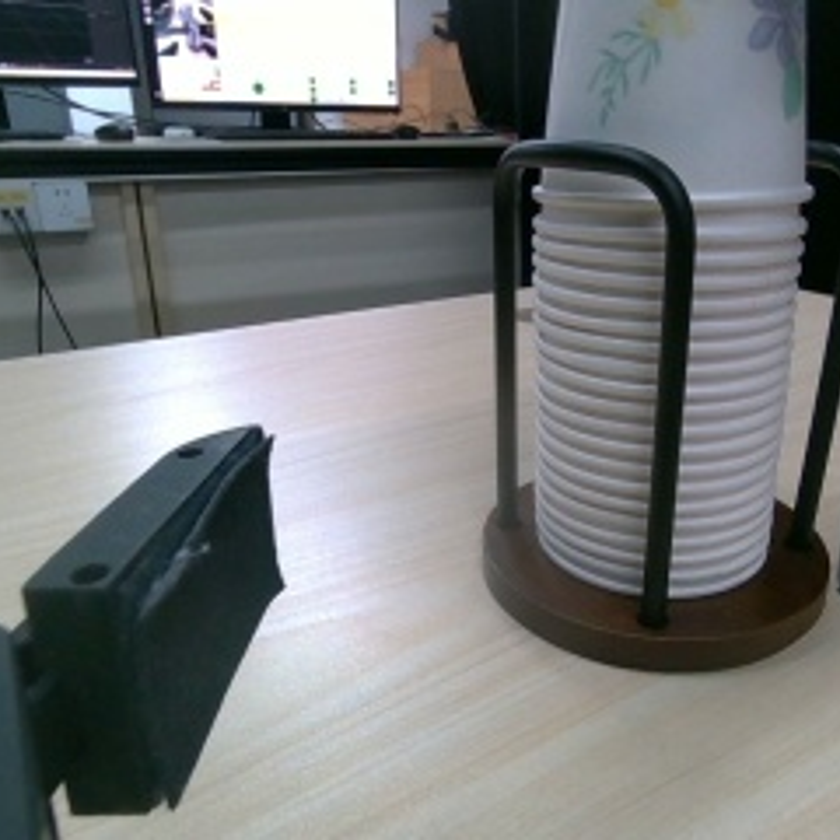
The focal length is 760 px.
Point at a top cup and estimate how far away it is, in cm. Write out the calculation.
Pixel: (677, 78)
Endpoints: (551, 96), (803, 96)
Size in pixels = 803 - 551 = 252 px
True size: about 6.0 cm
Depth = focal length * true size / size in pixels = 760 * 6.0 / 252 = 18.1 cm
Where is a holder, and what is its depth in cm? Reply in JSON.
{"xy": [726, 628], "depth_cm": 19.9}
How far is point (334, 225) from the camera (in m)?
1.683
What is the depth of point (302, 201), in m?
1.628
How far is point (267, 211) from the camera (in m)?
1.595
